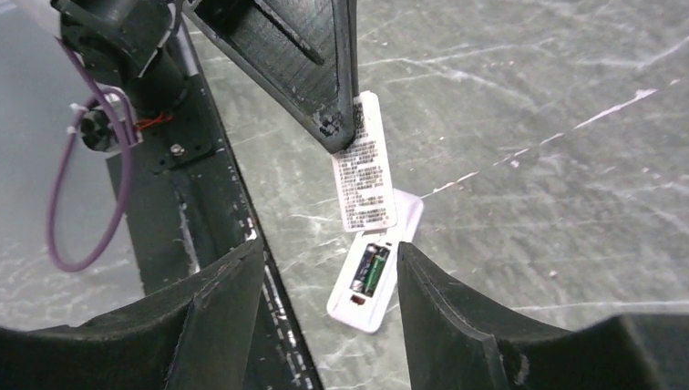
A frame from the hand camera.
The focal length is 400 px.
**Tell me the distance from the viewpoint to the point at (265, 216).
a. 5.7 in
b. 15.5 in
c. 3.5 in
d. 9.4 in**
b.

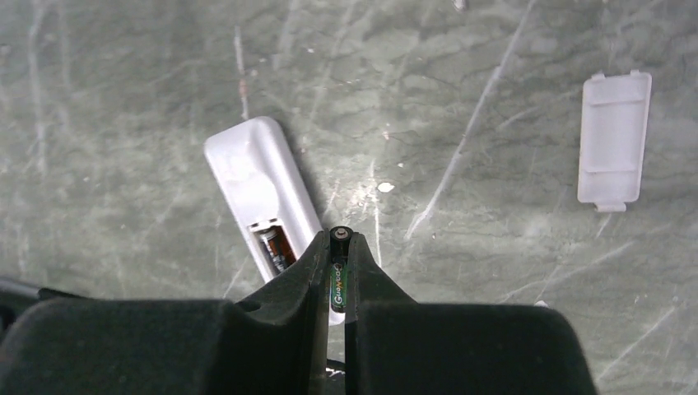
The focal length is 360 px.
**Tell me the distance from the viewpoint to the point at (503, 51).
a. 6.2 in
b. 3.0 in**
a.

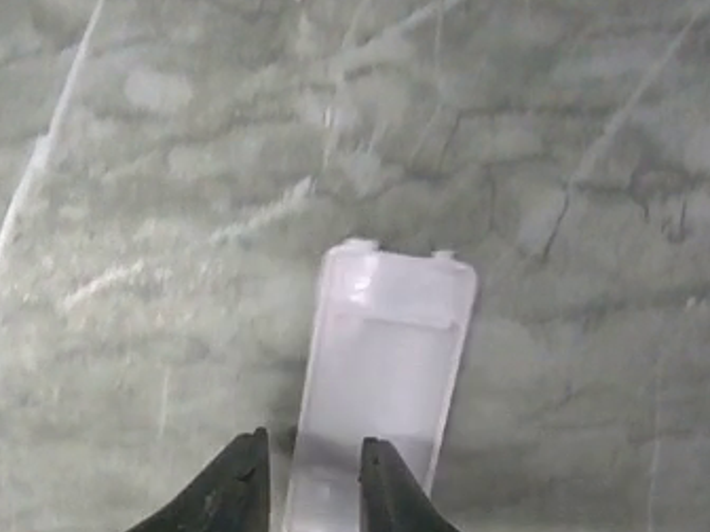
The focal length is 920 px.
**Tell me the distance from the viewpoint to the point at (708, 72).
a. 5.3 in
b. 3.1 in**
a.

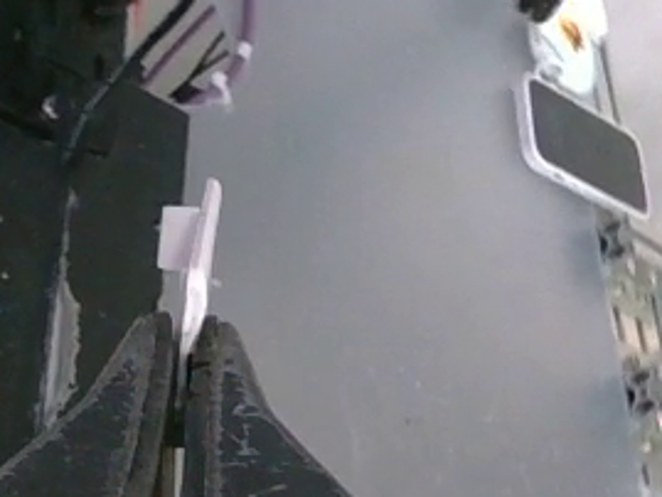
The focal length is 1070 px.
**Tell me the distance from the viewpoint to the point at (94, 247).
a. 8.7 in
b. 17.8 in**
b.

